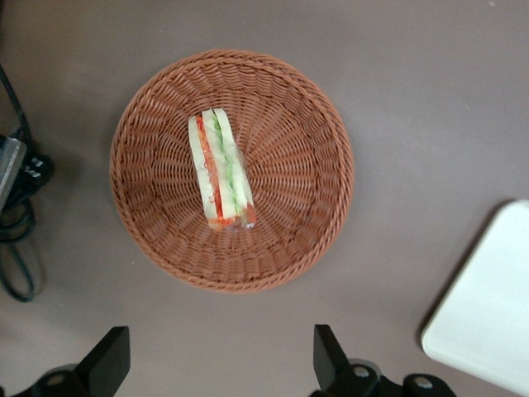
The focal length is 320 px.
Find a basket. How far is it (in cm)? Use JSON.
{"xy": [306, 224], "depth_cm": 43.1}
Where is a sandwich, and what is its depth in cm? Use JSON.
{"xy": [221, 171], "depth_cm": 33.7}
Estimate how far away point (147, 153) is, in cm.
41.5
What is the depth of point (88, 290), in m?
0.484
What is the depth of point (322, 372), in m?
0.129
